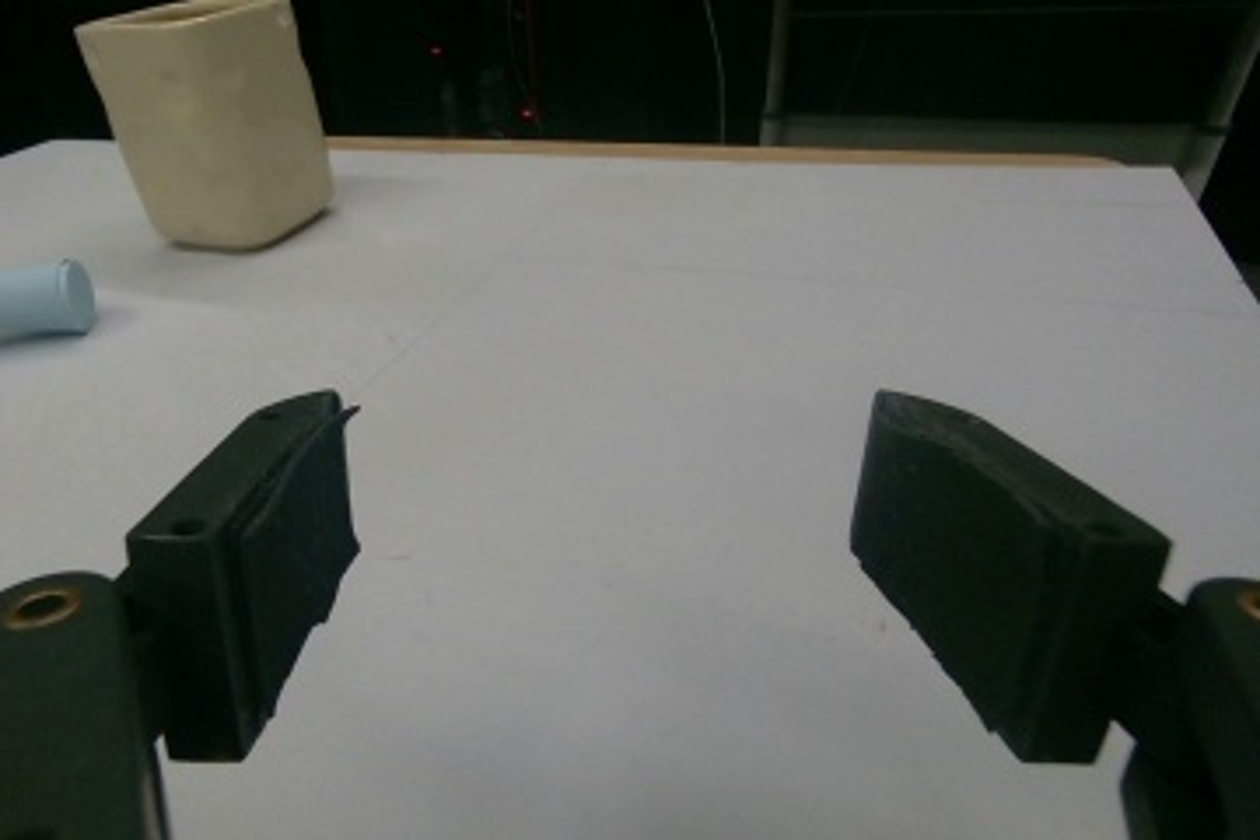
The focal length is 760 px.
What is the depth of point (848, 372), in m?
0.25
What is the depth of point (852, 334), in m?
0.27
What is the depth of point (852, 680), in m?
0.16
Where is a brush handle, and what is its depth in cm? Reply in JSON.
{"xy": [33, 299], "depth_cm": 30.8}
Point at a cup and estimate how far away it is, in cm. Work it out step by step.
Location: (194, 64)
Opposite edges: (120, 149), (313, 98)
Span in pixels = sqrt((313 - 120)^2 + (149 - 98)^2) = 200 px
Actual span ≈ 9.6 cm
Distance from the camera = focal length * actual span / span in pixels = 760 * 9.6 / 200 = 36.5 cm
